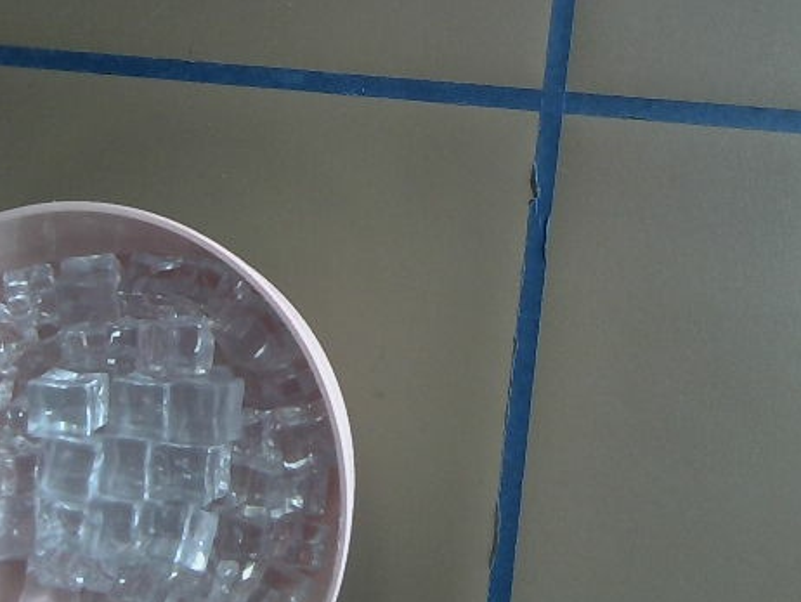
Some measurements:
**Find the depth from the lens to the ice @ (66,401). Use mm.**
around 317mm

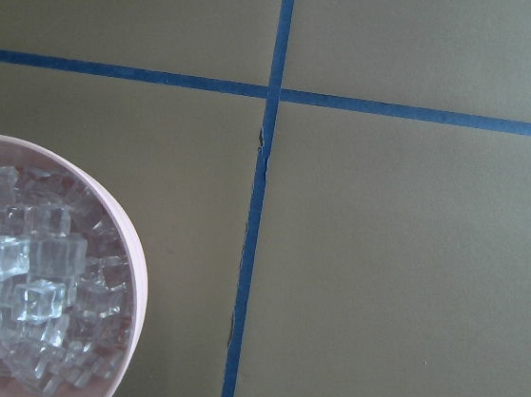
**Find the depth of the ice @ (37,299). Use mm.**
around 297mm

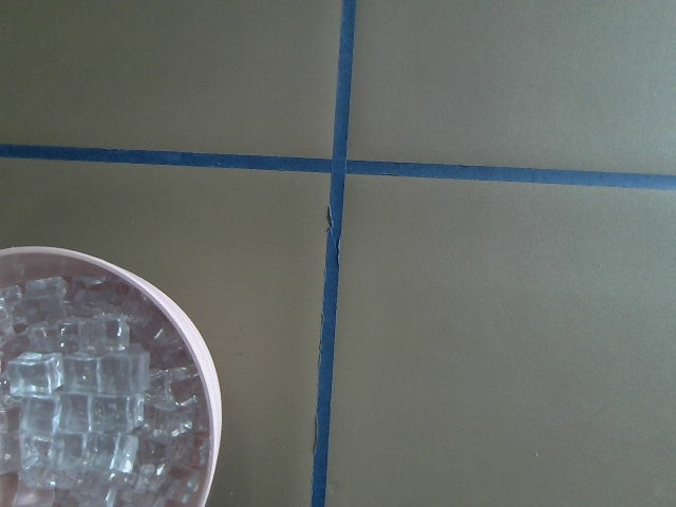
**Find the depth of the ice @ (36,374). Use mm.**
around 300mm

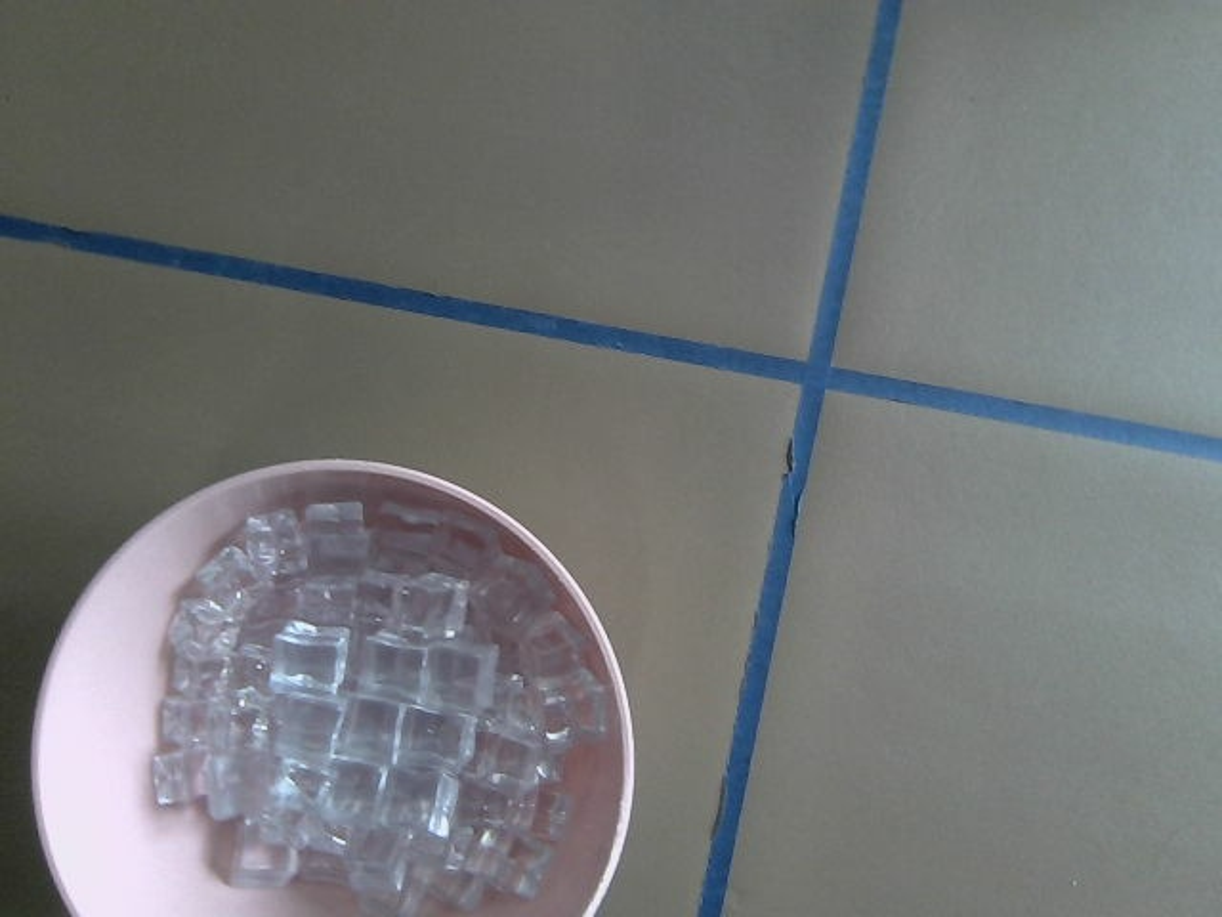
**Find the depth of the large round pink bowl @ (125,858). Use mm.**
around 323mm

